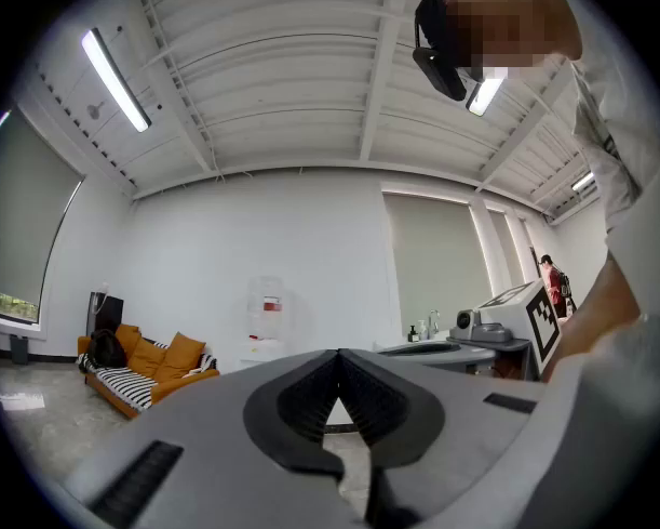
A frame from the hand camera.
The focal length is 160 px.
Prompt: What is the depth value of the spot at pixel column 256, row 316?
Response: about 1.09m

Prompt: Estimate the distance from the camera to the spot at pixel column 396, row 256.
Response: about 1.64m

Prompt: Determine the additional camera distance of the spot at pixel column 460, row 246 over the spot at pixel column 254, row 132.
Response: about 0.23m

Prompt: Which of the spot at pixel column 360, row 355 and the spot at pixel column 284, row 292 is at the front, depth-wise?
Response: the spot at pixel column 360, row 355

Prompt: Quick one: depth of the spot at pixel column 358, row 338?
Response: about 1.30m

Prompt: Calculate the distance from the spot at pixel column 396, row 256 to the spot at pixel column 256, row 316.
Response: about 1.43m

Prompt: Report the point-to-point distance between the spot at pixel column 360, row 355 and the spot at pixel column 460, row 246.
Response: about 2.35m

